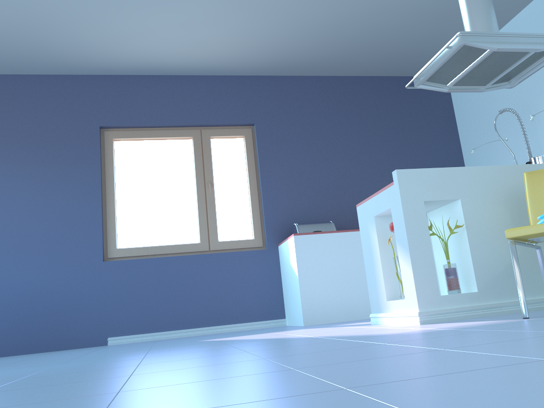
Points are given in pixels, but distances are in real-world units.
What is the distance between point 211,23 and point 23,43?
1.57 metres

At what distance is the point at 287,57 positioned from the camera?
15.4 ft

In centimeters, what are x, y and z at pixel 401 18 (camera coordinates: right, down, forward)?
(113, -161, 425)

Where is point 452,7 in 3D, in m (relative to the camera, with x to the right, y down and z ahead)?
(1.53, -1.67, 4.16)

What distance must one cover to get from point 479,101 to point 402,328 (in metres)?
3.48

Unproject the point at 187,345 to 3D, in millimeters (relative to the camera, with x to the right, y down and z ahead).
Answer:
(-480, 799, 2763)

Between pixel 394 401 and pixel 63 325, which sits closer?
pixel 394 401

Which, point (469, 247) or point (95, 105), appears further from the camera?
point (95, 105)

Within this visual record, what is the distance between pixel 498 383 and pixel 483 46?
8.86 feet

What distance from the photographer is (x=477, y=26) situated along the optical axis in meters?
3.24

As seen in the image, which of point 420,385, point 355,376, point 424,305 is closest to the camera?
point 420,385

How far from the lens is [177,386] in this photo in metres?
1.04

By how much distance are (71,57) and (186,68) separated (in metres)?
1.03

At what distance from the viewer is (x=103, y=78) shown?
4.67 metres

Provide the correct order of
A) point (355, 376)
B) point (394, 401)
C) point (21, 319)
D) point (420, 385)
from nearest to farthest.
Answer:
point (394, 401)
point (420, 385)
point (355, 376)
point (21, 319)

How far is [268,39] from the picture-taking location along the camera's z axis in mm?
4369

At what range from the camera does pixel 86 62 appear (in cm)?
443

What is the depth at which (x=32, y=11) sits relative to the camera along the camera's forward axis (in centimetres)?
366

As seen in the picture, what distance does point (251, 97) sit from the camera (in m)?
4.93

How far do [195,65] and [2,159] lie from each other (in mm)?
1928

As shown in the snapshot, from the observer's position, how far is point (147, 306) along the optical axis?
14.0ft

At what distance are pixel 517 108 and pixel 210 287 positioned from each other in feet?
10.6
